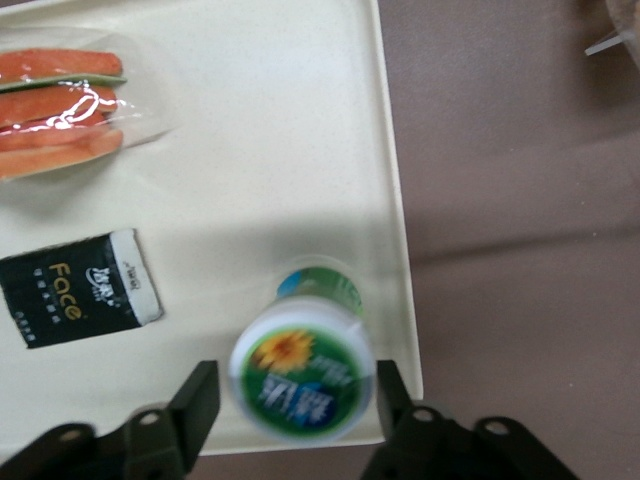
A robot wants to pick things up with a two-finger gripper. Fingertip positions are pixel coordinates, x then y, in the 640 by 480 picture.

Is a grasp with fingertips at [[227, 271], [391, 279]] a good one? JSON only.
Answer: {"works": false, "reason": "slips"}

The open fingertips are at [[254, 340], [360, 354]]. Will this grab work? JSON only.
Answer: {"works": false, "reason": "too_narrow"}

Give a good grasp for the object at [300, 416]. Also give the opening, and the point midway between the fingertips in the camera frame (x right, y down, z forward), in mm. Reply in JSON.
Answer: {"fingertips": [[224, 323], [392, 370]], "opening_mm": 75, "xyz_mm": [-7, 46, 166]}

